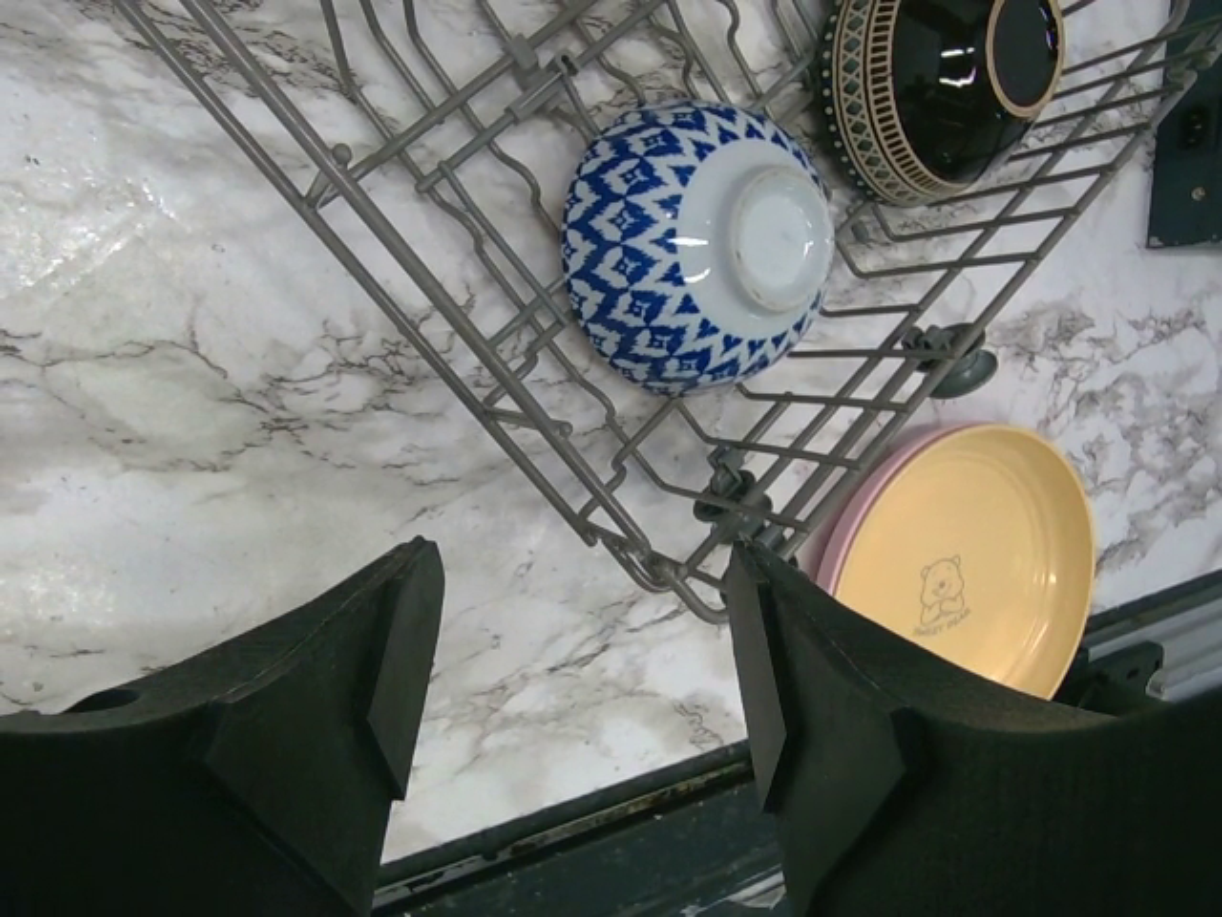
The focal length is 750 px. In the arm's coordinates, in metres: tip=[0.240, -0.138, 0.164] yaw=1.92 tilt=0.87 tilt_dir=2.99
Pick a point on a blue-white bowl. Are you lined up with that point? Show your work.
Blue-white bowl: at (697, 218)
Spot straight below the gripper: (401, 470)
Error right in the picture ≈ 0.086 m
Error up in the picture ≈ 0.087 m
Picture right, in the arm's axes = (cos(yaw), sin(yaw)) = (cos(1.92), sin(1.92)) = (-0.342, 0.940)
Picture up, in the arm's axes = (-sin(yaw), cos(yaw)) = (-0.940, -0.342)
Move = error right × picture right + error up × picture up = 0.086 × (-0.342, 0.940) + 0.087 × (-0.940, -0.342) = (-0.111, 0.051) m
Goal = tip + move = (0.240, -0.138) + (-0.111, 0.051) = (0.129, -0.087) m
Distance to move = √((-0.111)² + 0.051²) = 0.122 m
Lined up (within 0.02 m)? 0.122 ≥ 0.02, so no
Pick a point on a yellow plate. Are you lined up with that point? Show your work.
Yellow plate: at (969, 562)
Spot straight below the gripper: (401, 470)
Error right in the picture ≈ 0.316 m
Error up in the picture ≈ -0.074 m
Picture right, in the arm's axes = (cos(yaw), sin(yaw)) = (cos(1.92), sin(1.92)) = (-0.342, 0.940)
Picture up, in the arm's axes = (-sin(yaw), cos(yaw)) = (-0.940, -0.342)
Move = error right × picture right + error up × picture up = 0.316 × (-0.342, 0.940) + (-0.074) × (-0.940, -0.342) = (-0.039, 0.322) m
Goal = tip + move = (0.240, -0.138) + (-0.039, 0.322) = (0.201, 0.184) m
Distance to move = √((-0.039)² + 0.322²) = 0.324 m
Lined up (within 0.02 m)? 0.324 ≥ 0.02, so no
